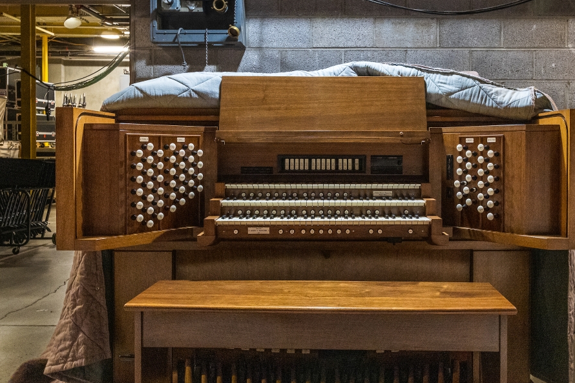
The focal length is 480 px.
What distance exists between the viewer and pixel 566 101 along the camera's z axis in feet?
10.5

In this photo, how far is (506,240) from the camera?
2061mm

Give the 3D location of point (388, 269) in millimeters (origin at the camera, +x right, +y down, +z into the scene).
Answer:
(499, 381, 2317)

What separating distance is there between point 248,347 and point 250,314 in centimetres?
13

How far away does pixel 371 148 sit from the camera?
236 cm

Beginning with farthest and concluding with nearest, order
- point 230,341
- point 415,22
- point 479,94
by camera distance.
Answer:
point 415,22 > point 479,94 > point 230,341

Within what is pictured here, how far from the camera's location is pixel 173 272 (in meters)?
2.41

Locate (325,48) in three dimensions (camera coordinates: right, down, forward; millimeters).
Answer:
(269, -1010, 3347)

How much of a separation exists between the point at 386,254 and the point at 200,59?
2.00 meters

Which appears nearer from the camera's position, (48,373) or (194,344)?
(194,344)

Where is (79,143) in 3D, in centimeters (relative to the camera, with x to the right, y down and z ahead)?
(-89, -21, 210)

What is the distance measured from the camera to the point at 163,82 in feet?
7.84

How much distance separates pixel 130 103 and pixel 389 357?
1742mm

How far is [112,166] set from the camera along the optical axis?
2157 millimetres

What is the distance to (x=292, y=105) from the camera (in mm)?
2342

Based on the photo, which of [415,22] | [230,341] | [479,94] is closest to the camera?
[230,341]

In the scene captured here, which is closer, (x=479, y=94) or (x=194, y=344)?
(x=194, y=344)

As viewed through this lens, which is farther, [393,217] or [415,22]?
[415,22]

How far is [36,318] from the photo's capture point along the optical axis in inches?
155

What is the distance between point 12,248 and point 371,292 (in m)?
6.31

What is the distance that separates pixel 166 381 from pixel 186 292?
51cm

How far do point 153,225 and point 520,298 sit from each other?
179 cm

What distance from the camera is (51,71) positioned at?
49.8 ft
